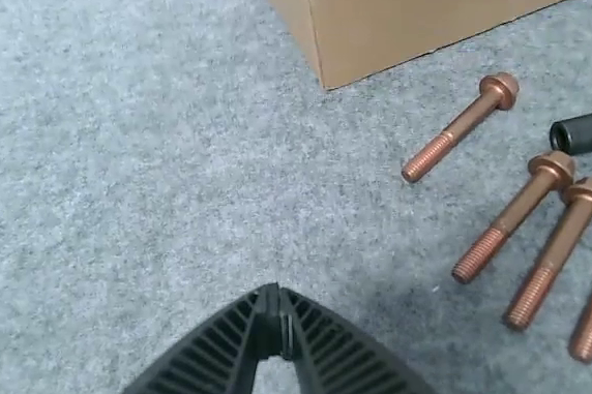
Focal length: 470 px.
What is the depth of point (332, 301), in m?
0.208
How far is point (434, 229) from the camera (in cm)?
21.7
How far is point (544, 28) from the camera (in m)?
0.269
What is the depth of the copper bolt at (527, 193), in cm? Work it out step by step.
Actual size ≈ 6.9 cm
Edge pixels: (455, 264), (567, 155)
Size in the image = sqrt((567 - 455)^2 + (264 - 155)^2) = 156 px
Distance from the camera = focal length * actual size / size in the image = 470 * 6.9 / 156 = 20.8 cm
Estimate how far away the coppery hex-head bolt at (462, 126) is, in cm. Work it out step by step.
Actual size ≈ 7.5 cm
Edge pixels: (408, 181), (513, 76)
Size in the image = sqrt((513 - 408)^2 + (181 - 76)^2) = 148 px
Distance from the camera = focal length * actual size / size in the image = 470 * 7.5 / 148 = 23.8 cm
